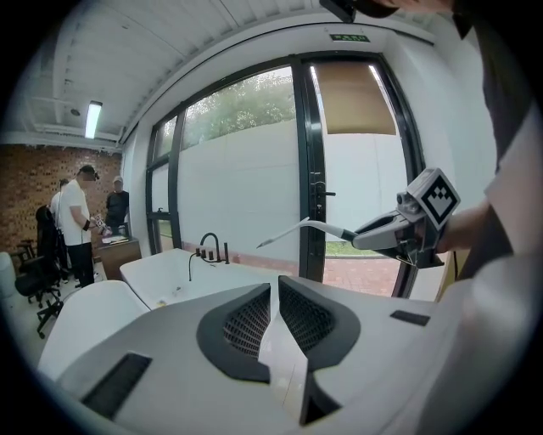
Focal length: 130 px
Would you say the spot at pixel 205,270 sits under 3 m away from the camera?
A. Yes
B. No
A
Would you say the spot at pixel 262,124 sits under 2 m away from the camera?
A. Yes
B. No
A
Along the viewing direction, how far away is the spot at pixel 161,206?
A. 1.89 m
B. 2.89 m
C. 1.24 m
A
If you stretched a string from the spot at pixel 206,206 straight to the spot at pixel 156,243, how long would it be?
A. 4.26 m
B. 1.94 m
B
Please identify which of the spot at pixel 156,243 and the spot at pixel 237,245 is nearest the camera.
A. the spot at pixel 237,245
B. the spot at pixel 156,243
A
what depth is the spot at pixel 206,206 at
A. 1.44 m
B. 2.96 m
A
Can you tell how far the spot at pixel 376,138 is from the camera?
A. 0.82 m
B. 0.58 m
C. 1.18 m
A
